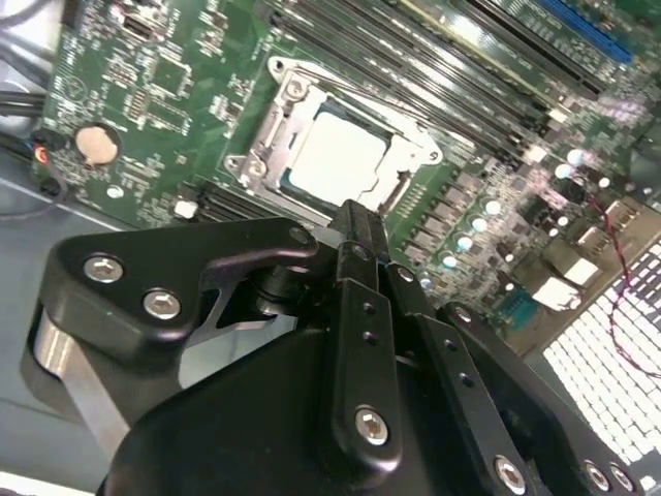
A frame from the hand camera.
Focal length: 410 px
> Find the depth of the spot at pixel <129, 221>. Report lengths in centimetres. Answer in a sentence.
The spot at pixel <129, 221> lies at roughly 24.0 cm from the camera.
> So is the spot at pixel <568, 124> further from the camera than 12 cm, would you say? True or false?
True.
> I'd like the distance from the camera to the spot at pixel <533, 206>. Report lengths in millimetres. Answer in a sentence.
From where the picture was taken, the spot at pixel <533, 206> is about 242 mm away.
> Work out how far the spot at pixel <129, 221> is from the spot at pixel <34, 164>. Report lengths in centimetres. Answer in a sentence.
distance from the spot at pixel <129, 221> to the spot at pixel <34, 164> is roughly 5.7 cm
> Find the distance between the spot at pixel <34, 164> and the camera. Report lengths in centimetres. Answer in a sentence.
Along the camera's viewing axis, the spot at pixel <34, 164> is 22.3 cm out.
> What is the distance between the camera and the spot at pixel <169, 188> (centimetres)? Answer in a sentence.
Looking through the camera, the spot at pixel <169, 188> is about 23.1 cm away.
